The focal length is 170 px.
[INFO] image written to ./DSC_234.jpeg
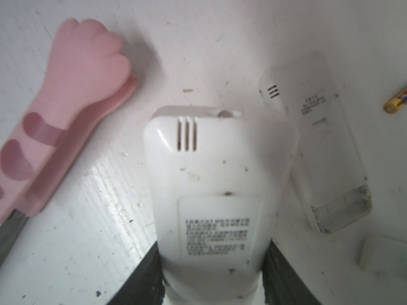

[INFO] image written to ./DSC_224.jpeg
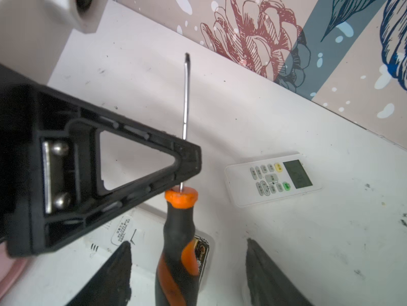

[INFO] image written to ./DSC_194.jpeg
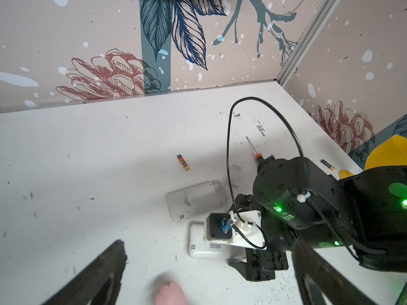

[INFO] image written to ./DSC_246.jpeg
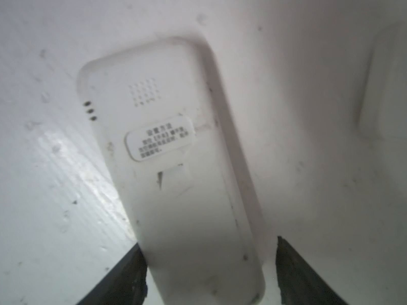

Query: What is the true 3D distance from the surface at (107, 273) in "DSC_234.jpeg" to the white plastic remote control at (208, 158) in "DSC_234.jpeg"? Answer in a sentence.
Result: Measured point to point, the surface at (107, 273) in "DSC_234.jpeg" and the white plastic remote control at (208, 158) in "DSC_234.jpeg" are 13 centimetres apart.
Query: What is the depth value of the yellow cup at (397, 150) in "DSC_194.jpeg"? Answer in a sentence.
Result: The distance between the lens and the yellow cup at (397, 150) in "DSC_194.jpeg" is 41 centimetres.
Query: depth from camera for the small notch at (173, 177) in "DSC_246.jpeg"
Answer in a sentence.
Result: Relative to the camera, the small notch at (173, 177) in "DSC_246.jpeg" sits at a depth of 8 centimetres.
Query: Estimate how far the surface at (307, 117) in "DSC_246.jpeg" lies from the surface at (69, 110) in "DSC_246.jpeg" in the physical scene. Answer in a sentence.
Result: The real-world distance between the surface at (69, 110) in "DSC_246.jpeg" and the surface at (307, 117) in "DSC_246.jpeg" is approximately 12 centimetres.
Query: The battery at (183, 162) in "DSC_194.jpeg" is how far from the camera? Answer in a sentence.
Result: Relative to the camera, the battery at (183, 162) in "DSC_194.jpeg" sits at a depth of 42 centimetres.
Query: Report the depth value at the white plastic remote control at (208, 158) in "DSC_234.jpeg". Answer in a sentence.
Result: By my estimate, the white plastic remote control at (208, 158) in "DSC_234.jpeg" is 6 centimetres from the camera.
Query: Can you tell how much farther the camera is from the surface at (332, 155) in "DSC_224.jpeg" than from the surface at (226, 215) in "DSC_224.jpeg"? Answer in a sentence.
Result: From the camera, the surface at (332, 155) in "DSC_224.jpeg" is more distant than the surface at (226, 215) in "DSC_224.jpeg" by 7 centimetres.
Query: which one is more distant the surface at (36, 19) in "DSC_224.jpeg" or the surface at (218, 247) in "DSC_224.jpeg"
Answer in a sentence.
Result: Ranking the surface at (36, 19) in "DSC_224.jpeg" and the surface at (218, 247) in "DSC_224.jpeg" by depth, the farther comes out as the surface at (218, 247) in "DSC_224.jpeg".
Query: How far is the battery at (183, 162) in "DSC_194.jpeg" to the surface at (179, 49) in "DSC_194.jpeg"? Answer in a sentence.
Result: In the real scene, the battery at (183, 162) in "DSC_194.jpeg" and the surface at (179, 49) in "DSC_194.jpeg" are separated by 33 centimetres, point to point.
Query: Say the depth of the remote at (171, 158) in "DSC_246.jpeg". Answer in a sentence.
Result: The remote at (171, 158) in "DSC_246.jpeg" lies at roughly 8 centimetres from the camera.
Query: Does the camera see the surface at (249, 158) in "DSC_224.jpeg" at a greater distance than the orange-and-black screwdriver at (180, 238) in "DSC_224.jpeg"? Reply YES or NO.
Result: YES
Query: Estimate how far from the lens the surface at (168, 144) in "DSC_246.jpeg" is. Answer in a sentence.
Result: The image puts the surface at (168, 144) in "DSC_246.jpeg" at a depth of 8 centimetres.
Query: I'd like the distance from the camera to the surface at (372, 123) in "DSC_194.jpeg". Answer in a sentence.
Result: Seen from the camera, the surface at (372, 123) in "DSC_194.jpeg" lies at a depth of 58 centimetres.
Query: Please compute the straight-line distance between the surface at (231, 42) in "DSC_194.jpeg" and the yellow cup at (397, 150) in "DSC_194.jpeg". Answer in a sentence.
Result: Measured in 3D, the distance from the surface at (231, 42) in "DSC_194.jpeg" to the yellow cup at (397, 150) in "DSC_194.jpeg" is 55 centimetres.
